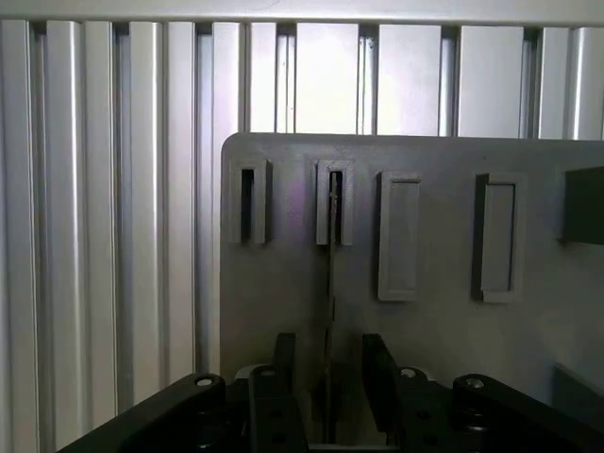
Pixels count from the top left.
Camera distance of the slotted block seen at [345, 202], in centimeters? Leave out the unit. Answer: 15.2
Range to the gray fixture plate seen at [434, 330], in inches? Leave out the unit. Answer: 7.0
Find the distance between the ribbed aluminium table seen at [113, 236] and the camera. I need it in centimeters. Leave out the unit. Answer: 18.3
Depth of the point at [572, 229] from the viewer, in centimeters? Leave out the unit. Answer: 16.8
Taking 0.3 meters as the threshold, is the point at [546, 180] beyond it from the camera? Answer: Nope.
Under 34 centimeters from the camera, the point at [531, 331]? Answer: Yep.
